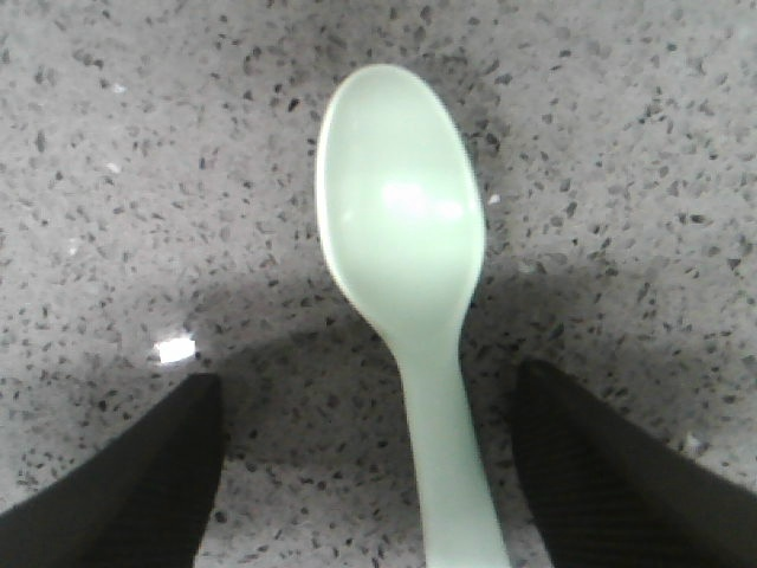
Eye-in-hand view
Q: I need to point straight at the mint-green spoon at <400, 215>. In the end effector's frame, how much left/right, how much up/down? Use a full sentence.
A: The in-plane displacement from the gripper axis to the mint-green spoon at <400, 215> amounts to 0.3 in right and 1.5 in up.
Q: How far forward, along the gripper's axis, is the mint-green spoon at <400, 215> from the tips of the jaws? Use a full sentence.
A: The axial distance from the jaws to the mint-green spoon at <400, 215> is 0.3 in.
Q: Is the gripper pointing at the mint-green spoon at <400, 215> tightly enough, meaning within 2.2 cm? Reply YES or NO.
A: NO
